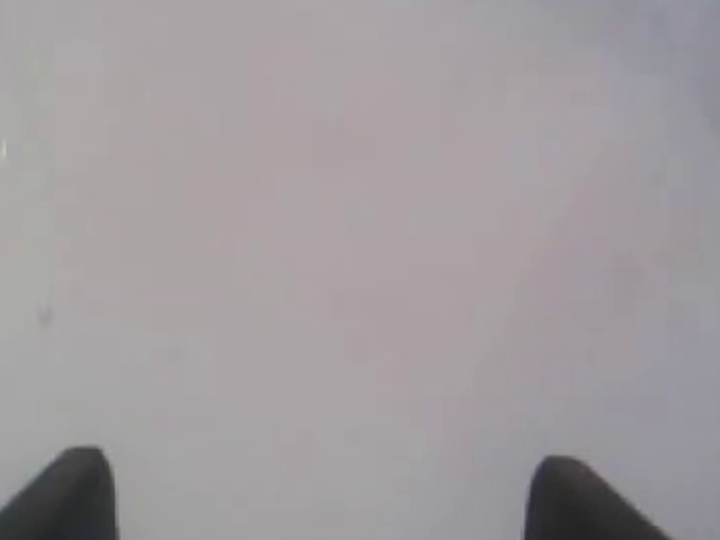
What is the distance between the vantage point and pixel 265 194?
0.614ft

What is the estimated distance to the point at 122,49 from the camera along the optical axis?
18.7 cm

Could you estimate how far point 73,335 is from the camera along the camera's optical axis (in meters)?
0.200

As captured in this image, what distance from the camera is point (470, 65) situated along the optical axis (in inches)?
6.94

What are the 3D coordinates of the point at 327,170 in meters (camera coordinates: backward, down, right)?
(-0.184, -0.019, -0.006)

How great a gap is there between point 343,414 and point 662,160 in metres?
0.074

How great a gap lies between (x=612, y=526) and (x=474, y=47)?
10.0 centimetres

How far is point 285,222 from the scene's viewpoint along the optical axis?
188 mm

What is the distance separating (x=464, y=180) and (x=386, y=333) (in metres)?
0.032

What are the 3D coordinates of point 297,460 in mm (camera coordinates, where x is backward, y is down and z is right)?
(-196, 38, -12)

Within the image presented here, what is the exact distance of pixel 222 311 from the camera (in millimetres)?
193

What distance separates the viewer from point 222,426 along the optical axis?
197mm

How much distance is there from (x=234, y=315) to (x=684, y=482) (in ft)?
0.292

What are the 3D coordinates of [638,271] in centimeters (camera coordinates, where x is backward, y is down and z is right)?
(-17.9, 0.0, 4.9)

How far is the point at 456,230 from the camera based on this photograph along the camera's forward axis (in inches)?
7.18

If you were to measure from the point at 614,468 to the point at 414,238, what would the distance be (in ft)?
0.184

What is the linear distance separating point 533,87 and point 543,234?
0.026 metres

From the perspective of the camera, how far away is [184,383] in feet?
0.646
